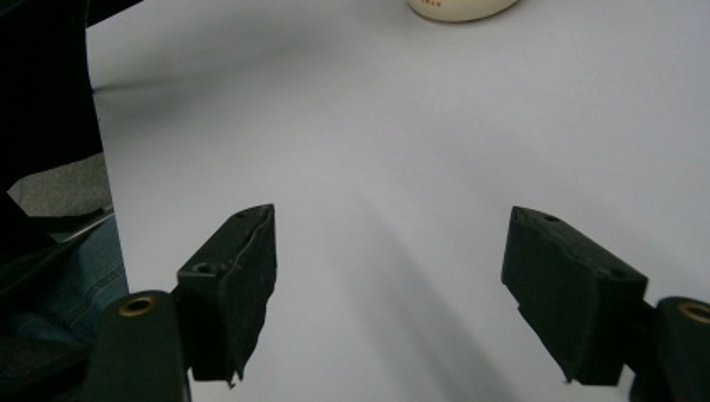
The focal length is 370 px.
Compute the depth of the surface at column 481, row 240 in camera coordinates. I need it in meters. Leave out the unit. 0.182
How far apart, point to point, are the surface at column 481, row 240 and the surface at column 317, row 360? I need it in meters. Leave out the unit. 0.098
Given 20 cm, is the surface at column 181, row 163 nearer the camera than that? No.
